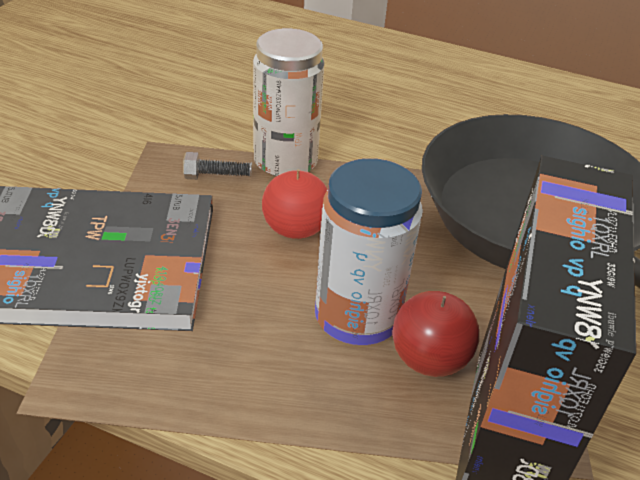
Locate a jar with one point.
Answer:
(287, 100)

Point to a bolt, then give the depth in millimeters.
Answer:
(212, 167), 768 millimeters

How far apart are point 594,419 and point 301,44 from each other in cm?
45.7

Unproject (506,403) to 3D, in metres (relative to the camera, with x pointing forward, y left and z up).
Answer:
(0.414, -0.105, -0.092)

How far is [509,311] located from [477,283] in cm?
25.3

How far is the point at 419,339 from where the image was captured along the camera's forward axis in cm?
56.3

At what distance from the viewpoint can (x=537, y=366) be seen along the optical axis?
0.39 meters

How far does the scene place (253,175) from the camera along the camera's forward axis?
787mm

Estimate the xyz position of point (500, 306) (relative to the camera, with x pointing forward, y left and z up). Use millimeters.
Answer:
(514, -126, -46)

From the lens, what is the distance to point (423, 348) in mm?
562

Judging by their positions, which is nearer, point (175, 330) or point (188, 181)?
point (175, 330)

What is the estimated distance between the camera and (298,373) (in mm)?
594

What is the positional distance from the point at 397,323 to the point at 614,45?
116.99 inches

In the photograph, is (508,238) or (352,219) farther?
(508,238)

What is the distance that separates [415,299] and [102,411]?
0.838 ft

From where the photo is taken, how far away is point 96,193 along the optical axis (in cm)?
71.7

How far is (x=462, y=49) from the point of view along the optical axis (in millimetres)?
1036

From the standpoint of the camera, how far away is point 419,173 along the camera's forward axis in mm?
808
